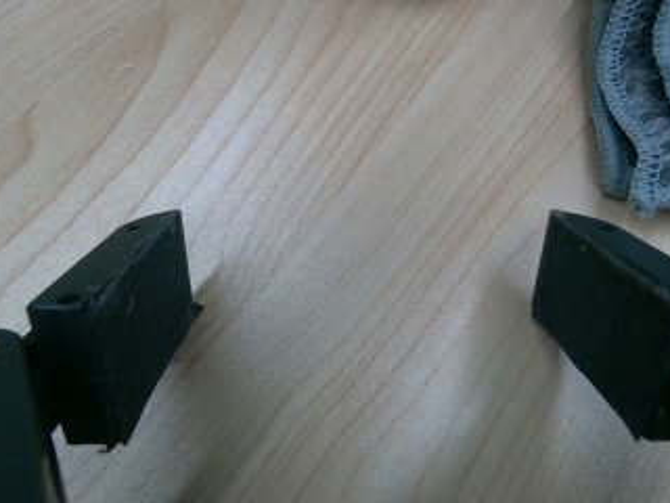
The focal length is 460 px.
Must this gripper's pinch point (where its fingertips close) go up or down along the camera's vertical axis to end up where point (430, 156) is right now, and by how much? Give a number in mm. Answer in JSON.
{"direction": "up", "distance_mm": 20}

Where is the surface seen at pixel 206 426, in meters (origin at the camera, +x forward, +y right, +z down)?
(0.093, -0.026, 0.036)

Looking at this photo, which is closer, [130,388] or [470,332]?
[130,388]

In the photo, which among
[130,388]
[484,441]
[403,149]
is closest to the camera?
[130,388]

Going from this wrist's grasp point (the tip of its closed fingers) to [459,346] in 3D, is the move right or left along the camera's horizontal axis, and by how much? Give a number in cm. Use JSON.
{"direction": "right", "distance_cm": 2.3}

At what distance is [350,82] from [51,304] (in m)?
0.098

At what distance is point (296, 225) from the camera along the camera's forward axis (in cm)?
11.1

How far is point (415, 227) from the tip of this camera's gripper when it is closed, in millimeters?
16

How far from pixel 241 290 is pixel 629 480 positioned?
8.9 cm

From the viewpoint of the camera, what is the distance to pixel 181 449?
91mm

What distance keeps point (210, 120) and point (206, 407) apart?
2.93 inches

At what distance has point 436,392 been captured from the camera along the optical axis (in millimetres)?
95

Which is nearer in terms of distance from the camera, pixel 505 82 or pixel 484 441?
pixel 484 441

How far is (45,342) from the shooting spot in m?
0.062

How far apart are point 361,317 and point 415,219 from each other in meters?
0.029

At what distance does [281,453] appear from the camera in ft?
0.297

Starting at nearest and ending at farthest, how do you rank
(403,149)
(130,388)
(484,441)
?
(130,388) → (484,441) → (403,149)

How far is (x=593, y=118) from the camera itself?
0.124 m

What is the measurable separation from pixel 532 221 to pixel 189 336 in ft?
0.282

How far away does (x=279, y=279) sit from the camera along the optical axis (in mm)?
105

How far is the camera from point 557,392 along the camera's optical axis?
0.096 m

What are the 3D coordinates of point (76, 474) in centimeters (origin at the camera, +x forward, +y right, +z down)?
(8.8, -5.0, 4.3)

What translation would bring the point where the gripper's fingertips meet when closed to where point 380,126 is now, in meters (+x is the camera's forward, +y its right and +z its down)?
(0.015, 0.008, -0.029)

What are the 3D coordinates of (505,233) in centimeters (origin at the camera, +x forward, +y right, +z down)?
(11.1, 4.2, -0.4)

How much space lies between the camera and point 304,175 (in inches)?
4.60
